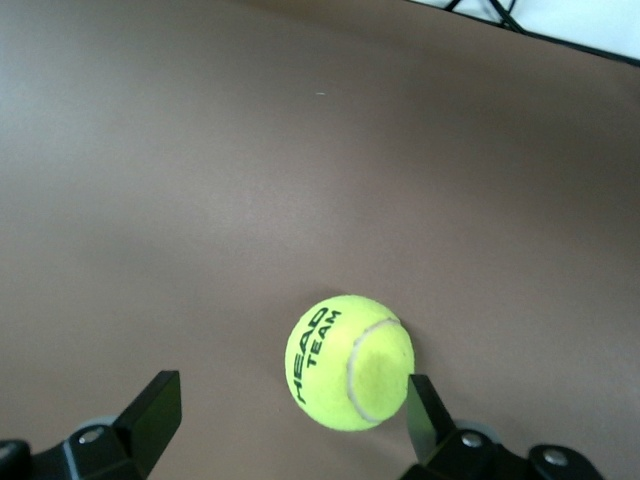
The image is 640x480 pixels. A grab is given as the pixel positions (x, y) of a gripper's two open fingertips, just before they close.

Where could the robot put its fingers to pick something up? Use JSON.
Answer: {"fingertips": [[299, 297], [410, 424]]}

